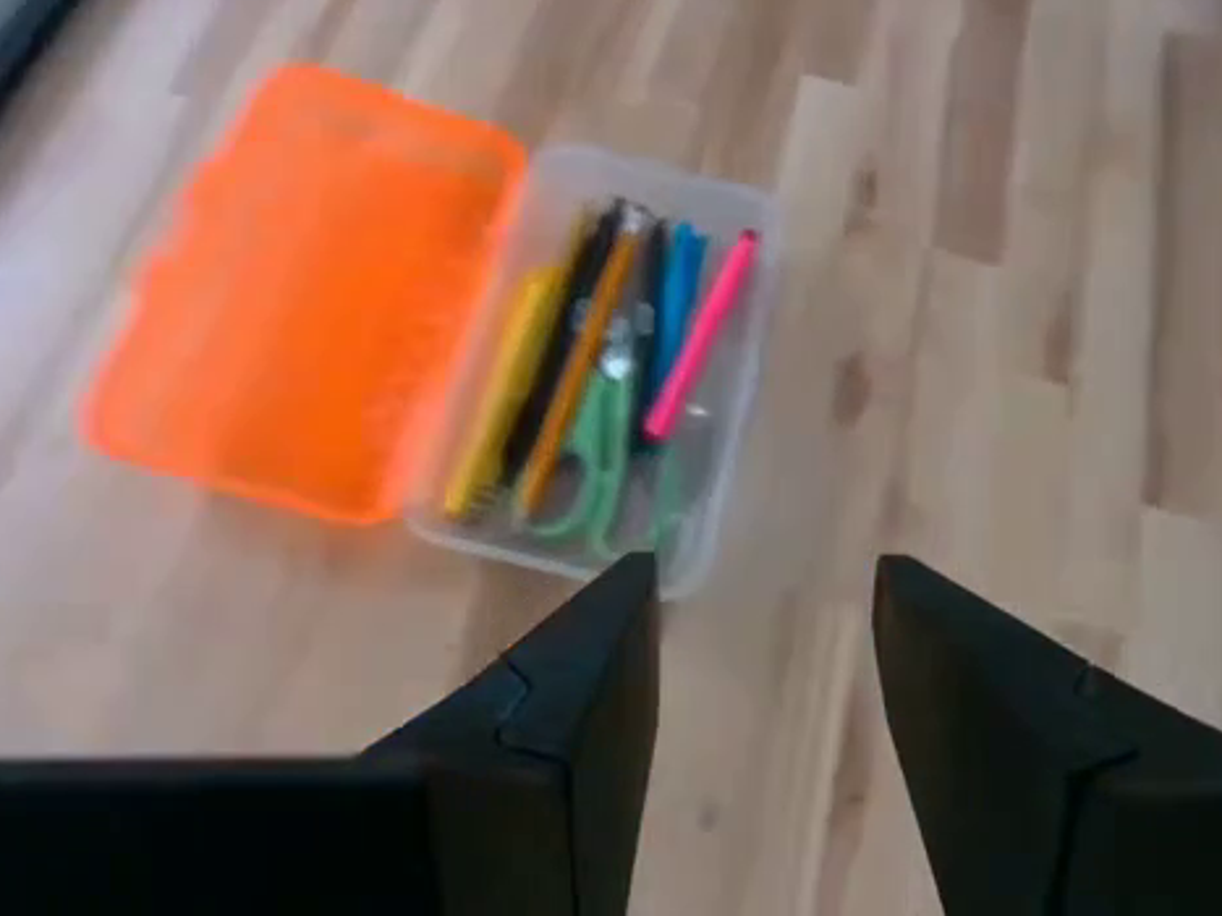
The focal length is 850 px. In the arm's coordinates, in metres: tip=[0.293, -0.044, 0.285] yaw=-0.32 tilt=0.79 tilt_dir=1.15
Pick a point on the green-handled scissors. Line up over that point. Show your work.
Green-handled scissors: pixel (597, 467)
Where the gripper would land: (662, 774)
Offset right in the image ≈ -0.034 m
Offset up in the image ≈ 0.130 m
Image right, in the arm's axes = (cos(yaw), sin(yaw)) = (cos(-0.32), sin(-0.32)) = (0.949, -0.315)
Image up, in the arm's axes = (-sin(yaw), cos(yaw)) = (0.315, 0.949)
Move = offset right × image right + offset up × image up = -0.034 × (0.949, -0.315) + 0.130 × (0.315, 0.949) = (0.009, 0.134) m
New position = tip + move = (0.293, -0.044) + (0.009, 0.134) = (0.302, 0.090) m
Distance to move = √(0.009² + 0.134²) = 0.134 m
Already lined up (within 0.02 m)? 0.134 ≥ 0.02, so no
